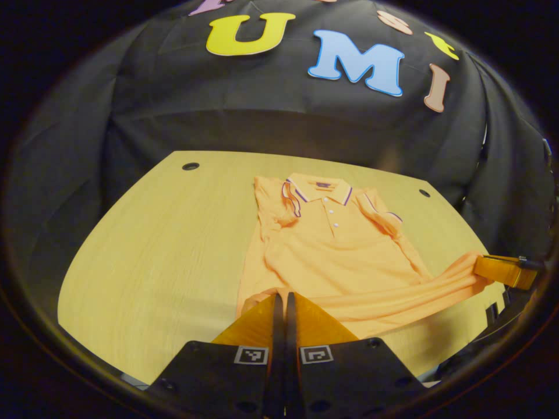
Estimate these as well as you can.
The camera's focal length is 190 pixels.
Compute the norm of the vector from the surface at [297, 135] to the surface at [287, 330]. 690 millimetres
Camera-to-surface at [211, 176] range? 513 millimetres
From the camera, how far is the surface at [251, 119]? 612 millimetres
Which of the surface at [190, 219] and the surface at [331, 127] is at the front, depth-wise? the surface at [190, 219]
